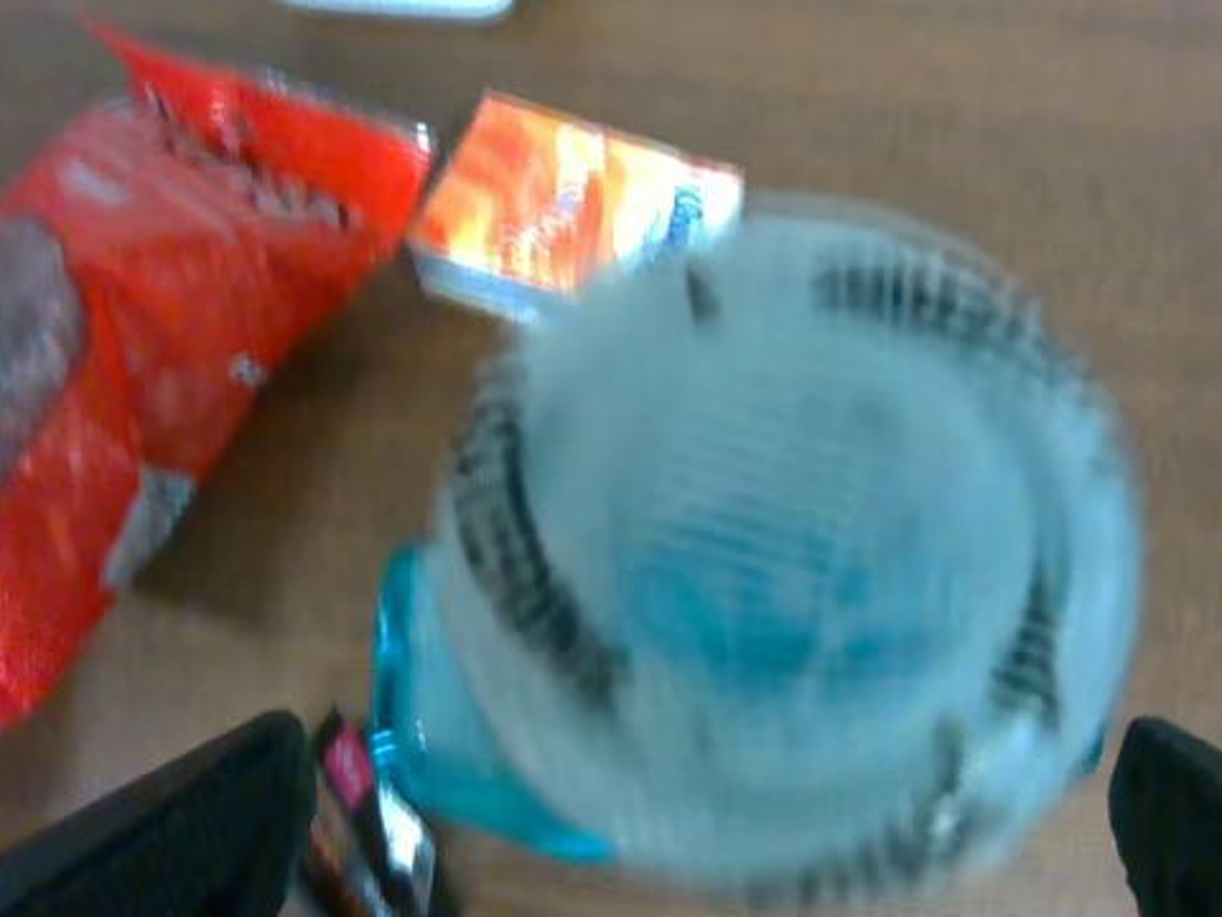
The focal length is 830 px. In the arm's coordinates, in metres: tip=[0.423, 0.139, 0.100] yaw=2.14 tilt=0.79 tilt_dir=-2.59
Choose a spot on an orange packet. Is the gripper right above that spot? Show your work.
Orange packet: pixel (566, 199)
Spot straight below the gripper: (702, 762)
Gap right in the image ≈ -0.037 m
Gap up in the image ≈ 0.135 m
Image right, in the arm's axes = (cos(yaw), sin(yaw)) = (cos(2.14), sin(2.14)) = (-0.539, 0.842)
Image up, in the arm's axes = (-sin(yaw), cos(yaw)) = (-0.842, -0.539)
Move = gap right × image right + gap up × image up = -0.037 × (-0.539, 0.842) + 0.135 × (-0.842, -0.539) = (-0.094, -0.104) m
New position = tip + move = (0.423, 0.139) + (-0.094, -0.104) = (0.329, 0.035) m
Length of the move = √((-0.094)² + (-0.104)²) = 0.140 m
Lined up (within 0.02 m)? 0.140 ≥ 0.02, so no
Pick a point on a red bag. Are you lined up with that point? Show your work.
Red bag: pixel (192, 230)
Spot straight below the gripper: (702, 762)
Gap right in the image ≈ -0.115 m
Gap up in the image ≈ 0.109 m
Image right, in the arm's axes = (cos(yaw), sin(yaw)) = (cos(2.14), sin(2.14)) = (-0.539, 0.842)
Image up, in the arm's axes = (-sin(yaw), cos(yaw)) = (-0.842, -0.539)
Move = gap right × image right + gap up × image up = -0.115 × (-0.539, 0.842) + 0.109 × (-0.842, -0.539) = (-0.030, -0.156) m
New position = tip + move = (0.423, 0.139) + (-0.030, -0.156) = (0.393, -0.017) m
Length of the move = √((-0.030)² + (-0.156)²) = 0.159 m
Lined up (within 0.02 m)? 0.159 ≥ 0.02, so no
